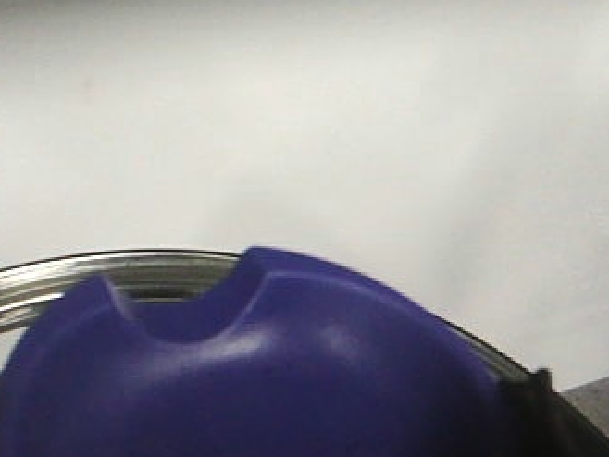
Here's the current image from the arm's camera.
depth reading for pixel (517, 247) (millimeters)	470
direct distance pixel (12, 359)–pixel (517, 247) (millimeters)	393
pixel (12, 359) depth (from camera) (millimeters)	103
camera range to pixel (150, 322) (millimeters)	110
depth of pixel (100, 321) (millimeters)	107
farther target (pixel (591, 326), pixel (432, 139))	pixel (591, 326)
